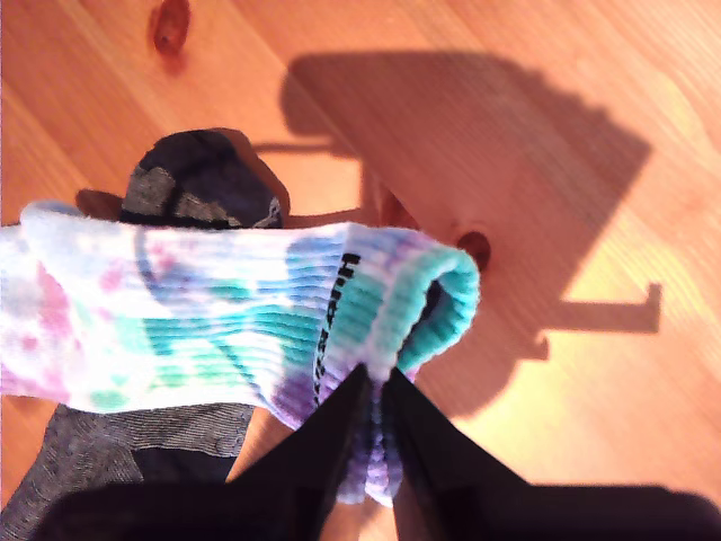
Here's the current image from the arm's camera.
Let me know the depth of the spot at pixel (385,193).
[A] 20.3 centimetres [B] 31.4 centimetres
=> [A]
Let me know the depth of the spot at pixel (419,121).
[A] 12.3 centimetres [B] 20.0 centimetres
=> [B]
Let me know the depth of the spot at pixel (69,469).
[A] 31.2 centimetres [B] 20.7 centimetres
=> [B]
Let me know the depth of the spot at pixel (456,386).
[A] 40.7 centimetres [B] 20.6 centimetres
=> [B]
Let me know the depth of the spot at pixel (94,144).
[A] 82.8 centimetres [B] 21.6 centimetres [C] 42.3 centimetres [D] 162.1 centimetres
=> [B]
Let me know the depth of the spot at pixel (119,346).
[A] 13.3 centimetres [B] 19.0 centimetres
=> [B]
